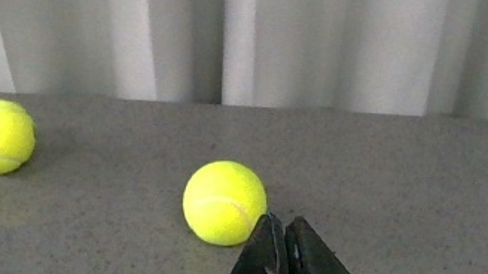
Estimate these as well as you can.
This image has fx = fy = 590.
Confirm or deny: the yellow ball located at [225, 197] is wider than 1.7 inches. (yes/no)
yes
